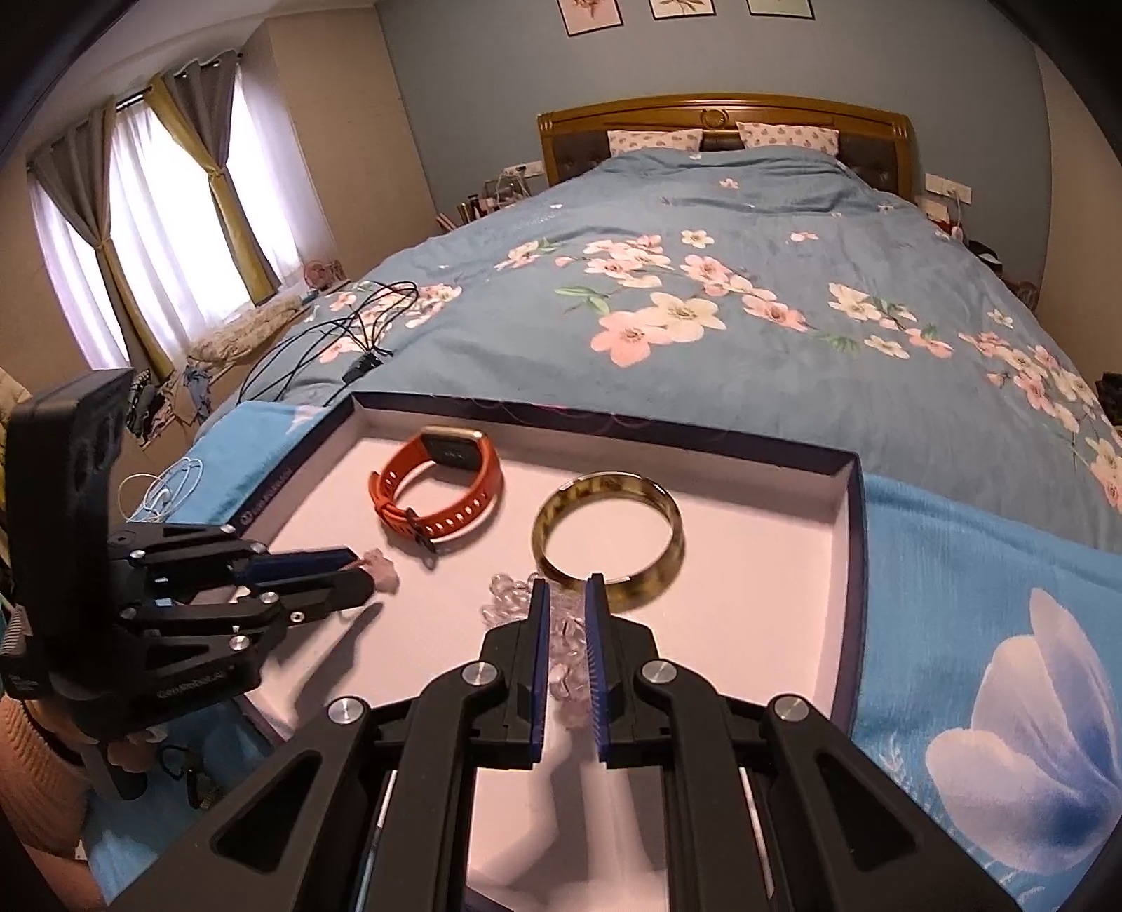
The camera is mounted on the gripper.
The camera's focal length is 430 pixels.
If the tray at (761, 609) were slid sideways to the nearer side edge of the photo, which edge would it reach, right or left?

Right.

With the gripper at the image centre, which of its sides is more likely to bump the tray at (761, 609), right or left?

Right.

